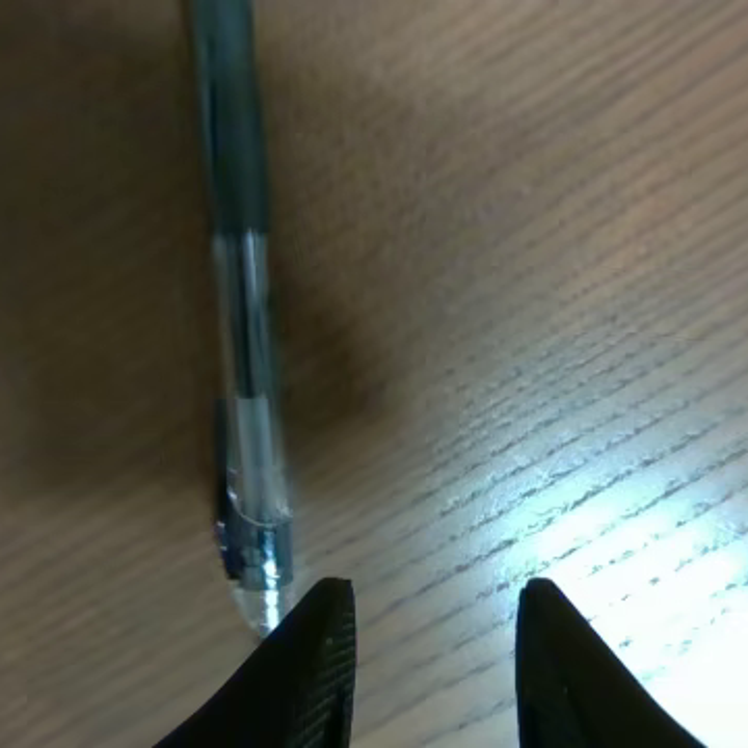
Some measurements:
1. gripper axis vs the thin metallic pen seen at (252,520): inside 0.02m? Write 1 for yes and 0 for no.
0
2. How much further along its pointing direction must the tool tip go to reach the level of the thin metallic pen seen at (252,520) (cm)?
3.9
